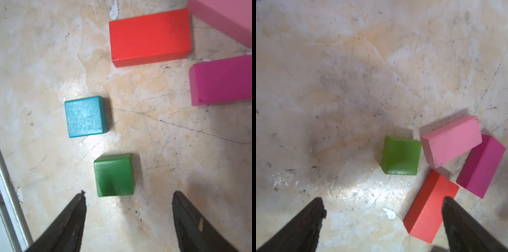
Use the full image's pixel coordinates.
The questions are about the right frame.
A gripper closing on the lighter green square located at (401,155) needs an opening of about 3 centimetres.
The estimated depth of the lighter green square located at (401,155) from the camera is 12 centimetres.
